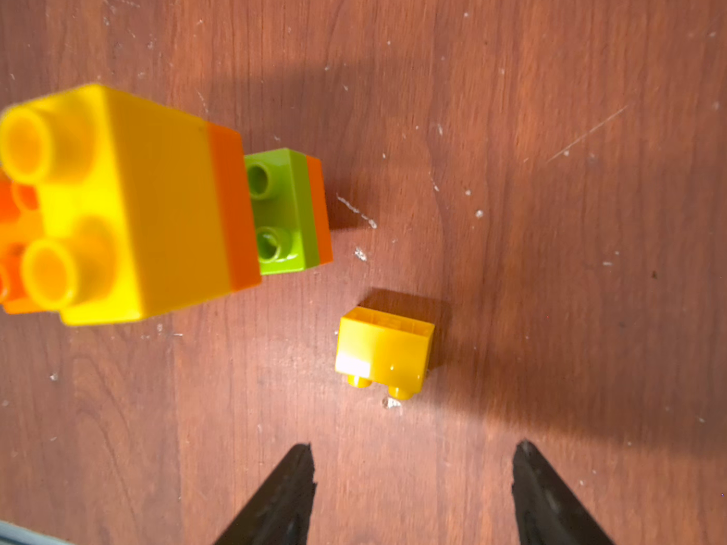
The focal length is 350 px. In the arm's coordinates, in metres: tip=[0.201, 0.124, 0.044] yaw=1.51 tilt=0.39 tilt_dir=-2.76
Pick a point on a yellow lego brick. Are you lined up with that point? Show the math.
Yellow lego brick: at (385, 344)
Where the gripper would land: (434, 400)
Gap right in the picture: about -0.014 m
Gap up in the picture: about 0.024 m
Picture right, in the arm's axes = (cos(yaw), sin(yaw)) = (cos(1.51), sin(1.51)) = (0.061, 0.998)
Picture up, in the arm's axes = (-sin(yaw), cos(yaw)) = (-0.998, 0.061)
Move = gap right * picture right + gap up * picture up = -0.014 * (0.061, 0.998) + 0.024 * (-0.998, 0.061) = (-0.025, -0.013) m
Target = tip + move = (0.201, 0.124) + (-0.025, -0.013) = (0.176, 0.111) m
Length of the move = sqrt((-0.025)^2 + (-0.013)^2) = 0.028 m
Lined up (within 0.02 m)? 0.028 >= 0.02, so no
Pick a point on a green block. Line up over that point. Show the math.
Green block: at (277, 168)
Where the gripper would land: (434, 400)
Gap right in the picture: about -0.038 m
Gap up in the picture: about 0.074 m
Picture right, in the arm's axes = (cos(yaw), sin(yaw)) = (cos(1.51), sin(1.51)) = (0.061, 0.998)
Picture up, in the arm's axes = (-sin(yaw), cos(yaw)) = (-0.998, 0.061)
Move = gap right * picture right + gap up * picture up = -0.038 * (0.061, 0.998) + 0.074 * (-0.998, 0.061) = (-0.076, -0.033) m
Target = tip + move = (0.201, 0.124) + (-0.076, -0.033) = (0.125, 0.091) m
Length of the move = sqrt((-0.076)^2 + (-0.033)^2) = 0.083 m
Lined up before moving (within 0.02 m)? 0.083 >= 0.02, so no
